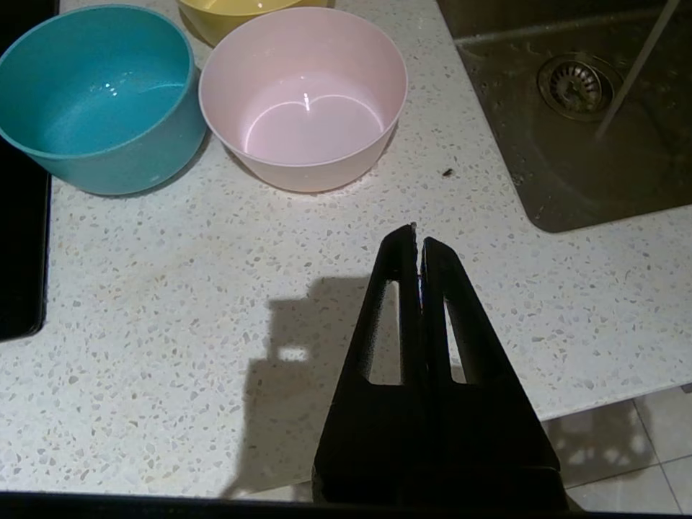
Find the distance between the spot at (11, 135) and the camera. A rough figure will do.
approx. 27 cm
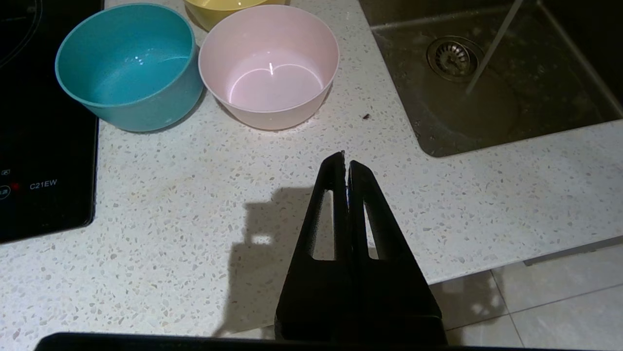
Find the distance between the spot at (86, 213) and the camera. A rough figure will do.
approx. 25 cm
